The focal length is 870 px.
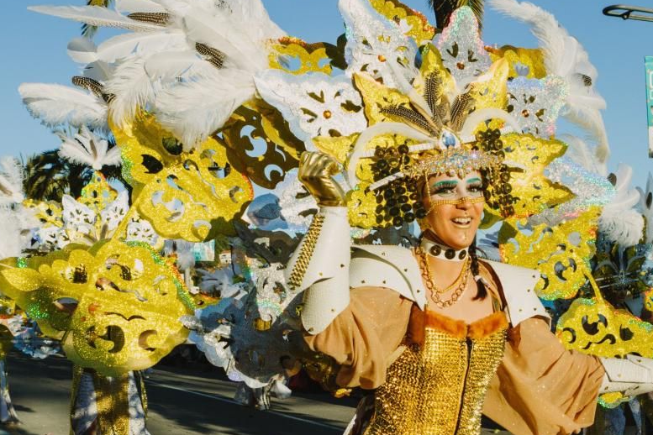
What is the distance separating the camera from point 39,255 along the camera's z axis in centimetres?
437

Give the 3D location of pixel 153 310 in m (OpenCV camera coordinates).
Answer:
(-0.80, 0.43, 4.01)

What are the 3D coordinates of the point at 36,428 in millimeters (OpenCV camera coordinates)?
(-4289, 3129, 12905)

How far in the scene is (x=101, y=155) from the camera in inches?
300

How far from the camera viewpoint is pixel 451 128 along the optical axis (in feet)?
11.3

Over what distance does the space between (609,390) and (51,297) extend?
262cm

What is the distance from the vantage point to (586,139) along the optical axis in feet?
14.4

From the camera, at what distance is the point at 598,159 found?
4.42 metres

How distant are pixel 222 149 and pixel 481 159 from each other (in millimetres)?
1396

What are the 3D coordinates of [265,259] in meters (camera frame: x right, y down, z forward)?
(-0.29, 0.20, 4.09)

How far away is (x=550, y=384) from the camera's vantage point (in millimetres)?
3537

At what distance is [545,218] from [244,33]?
5.71ft

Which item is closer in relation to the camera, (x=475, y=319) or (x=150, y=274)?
(x=475, y=319)

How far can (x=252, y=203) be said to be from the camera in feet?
14.3

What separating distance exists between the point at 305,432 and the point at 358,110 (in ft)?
29.7

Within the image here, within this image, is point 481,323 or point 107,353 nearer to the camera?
point 481,323

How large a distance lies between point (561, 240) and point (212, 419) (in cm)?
1001

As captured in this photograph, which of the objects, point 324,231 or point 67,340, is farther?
point 67,340

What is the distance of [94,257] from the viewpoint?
165 inches

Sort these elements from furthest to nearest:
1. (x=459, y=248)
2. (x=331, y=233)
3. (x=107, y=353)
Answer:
(x=107, y=353), (x=459, y=248), (x=331, y=233)

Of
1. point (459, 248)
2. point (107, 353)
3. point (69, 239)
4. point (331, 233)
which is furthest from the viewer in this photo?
point (69, 239)

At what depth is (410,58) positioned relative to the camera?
3.80 meters

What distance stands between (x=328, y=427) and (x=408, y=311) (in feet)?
32.3
